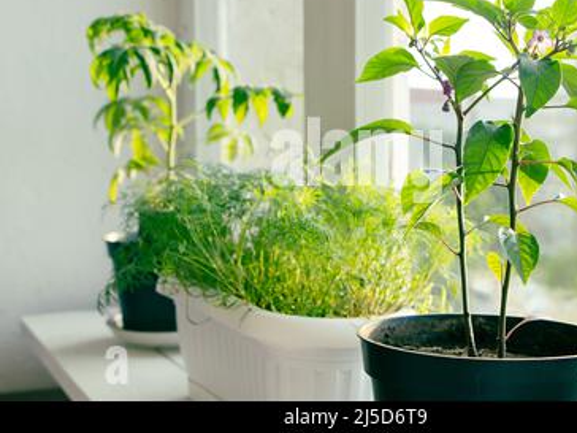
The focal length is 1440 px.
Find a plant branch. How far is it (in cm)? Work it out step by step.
Pixel: (514, 221)
Edge pixels: (501, 357), (520, 88)
Size in the image = sqrt((520 - 501)^2 + (357 - 88)^2) = 270 px
Physical size: about 20.4 cm
Distance from the camera = focal length * physical size / size in the image = 1440 * 20.4 / 270 = 108.8 cm
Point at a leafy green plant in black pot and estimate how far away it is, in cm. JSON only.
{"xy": [511, 173], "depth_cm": 109.1}
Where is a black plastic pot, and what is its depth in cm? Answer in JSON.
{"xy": [482, 378], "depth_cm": 104.2}
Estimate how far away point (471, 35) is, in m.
1.49
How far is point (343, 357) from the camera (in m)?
1.27
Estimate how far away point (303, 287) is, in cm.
131.5
